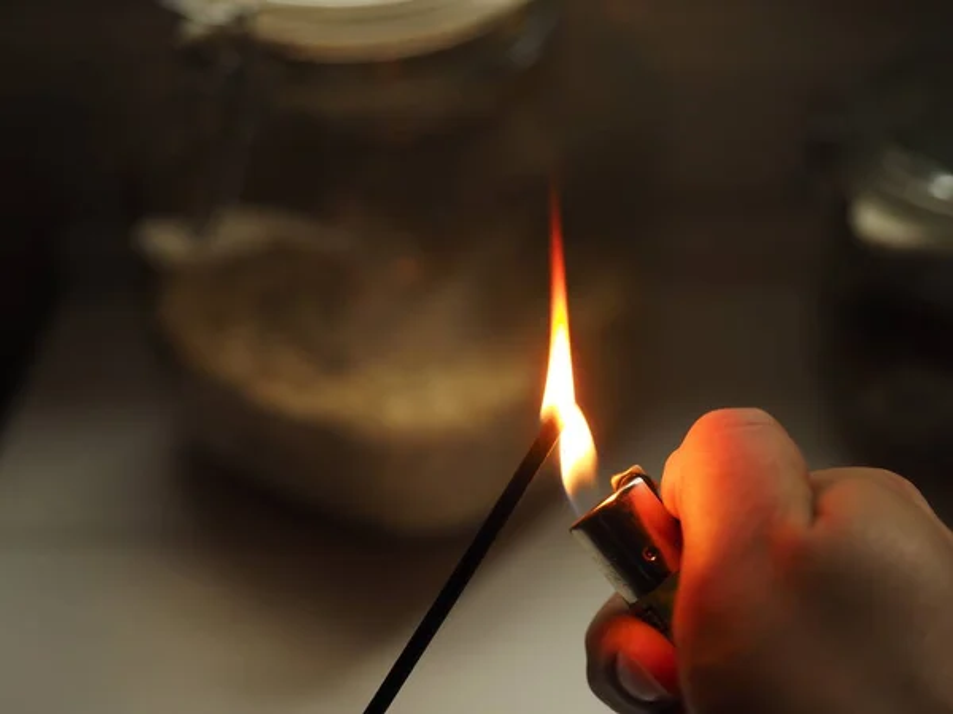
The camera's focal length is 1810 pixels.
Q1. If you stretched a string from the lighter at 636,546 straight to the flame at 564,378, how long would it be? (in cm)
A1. around 3.3 cm

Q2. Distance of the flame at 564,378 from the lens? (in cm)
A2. around 32.1 cm

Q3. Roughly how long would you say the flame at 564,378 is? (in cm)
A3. around 5.6 cm

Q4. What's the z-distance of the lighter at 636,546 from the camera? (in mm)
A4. around 310 mm

